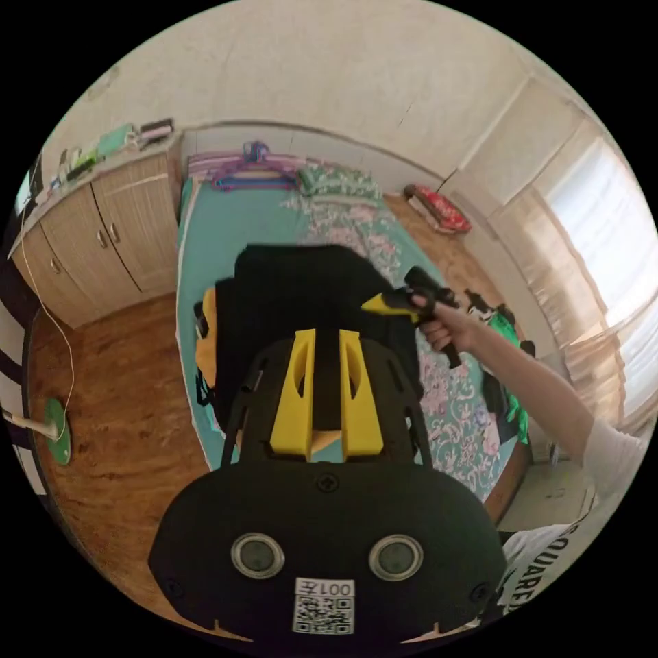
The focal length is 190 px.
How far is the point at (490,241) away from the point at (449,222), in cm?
46.5 cm

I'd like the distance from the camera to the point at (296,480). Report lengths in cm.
4.6 cm

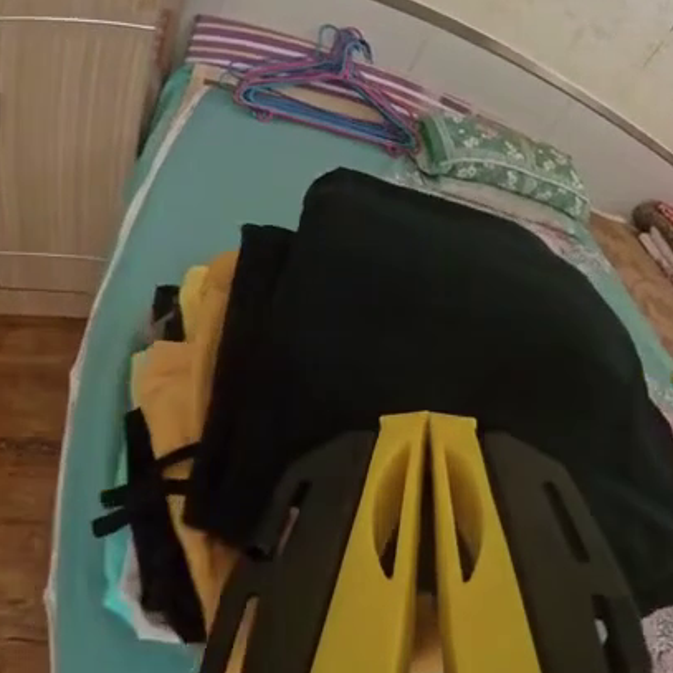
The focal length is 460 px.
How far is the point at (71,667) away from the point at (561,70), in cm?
154.0 cm

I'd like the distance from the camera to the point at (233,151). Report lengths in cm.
82.2 cm

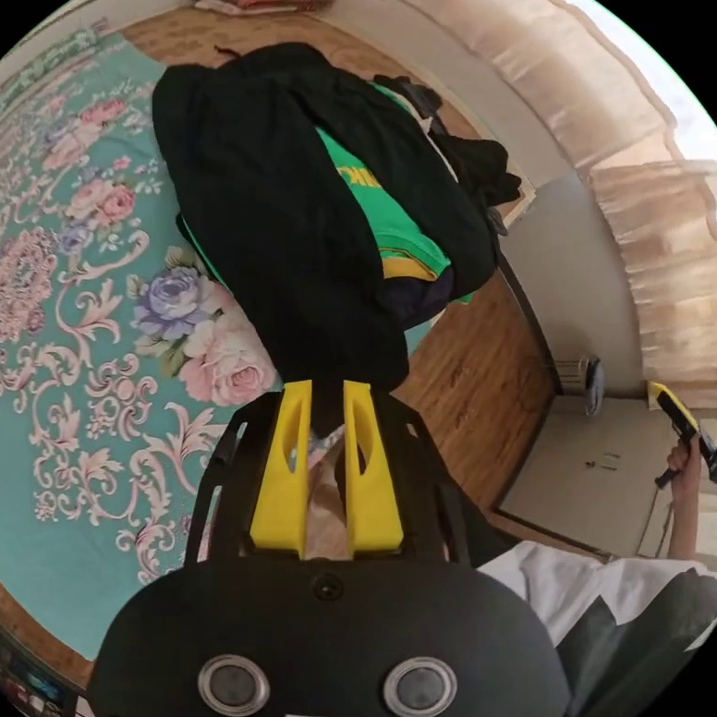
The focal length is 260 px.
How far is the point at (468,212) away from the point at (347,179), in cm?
27.7 cm

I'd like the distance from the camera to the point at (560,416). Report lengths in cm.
151.4 cm

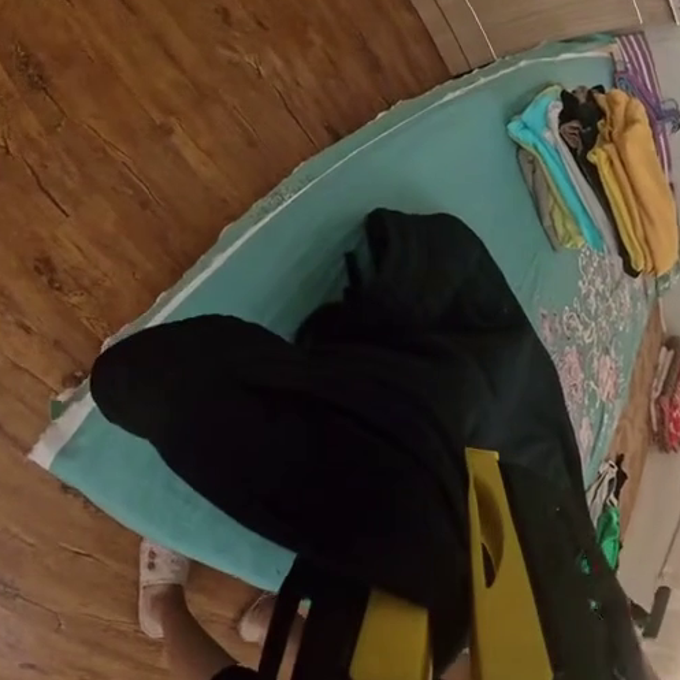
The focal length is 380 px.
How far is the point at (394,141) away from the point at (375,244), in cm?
14.4 cm

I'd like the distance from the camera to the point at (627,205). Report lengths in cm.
43.8 cm

